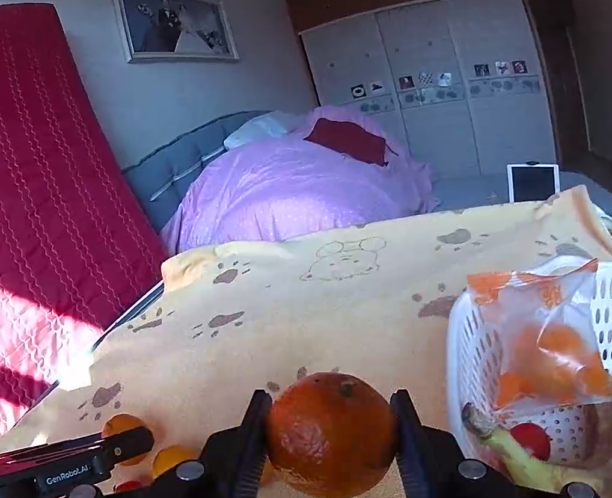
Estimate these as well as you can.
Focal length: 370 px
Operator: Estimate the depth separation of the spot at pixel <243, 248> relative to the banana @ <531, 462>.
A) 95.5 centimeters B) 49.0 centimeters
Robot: B
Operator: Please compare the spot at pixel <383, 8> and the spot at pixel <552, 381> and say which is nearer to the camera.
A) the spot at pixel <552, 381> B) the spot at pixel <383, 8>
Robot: A
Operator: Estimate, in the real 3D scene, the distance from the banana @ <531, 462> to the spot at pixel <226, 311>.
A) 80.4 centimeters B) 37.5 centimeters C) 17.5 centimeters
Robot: B
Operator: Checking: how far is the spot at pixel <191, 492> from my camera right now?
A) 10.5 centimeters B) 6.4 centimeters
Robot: B
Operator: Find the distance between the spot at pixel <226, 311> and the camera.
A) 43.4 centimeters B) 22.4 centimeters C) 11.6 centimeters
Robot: A
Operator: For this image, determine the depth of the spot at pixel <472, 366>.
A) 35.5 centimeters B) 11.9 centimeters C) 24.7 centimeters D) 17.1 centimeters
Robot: D
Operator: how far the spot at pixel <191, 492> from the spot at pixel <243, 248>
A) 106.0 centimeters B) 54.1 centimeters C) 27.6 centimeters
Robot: B
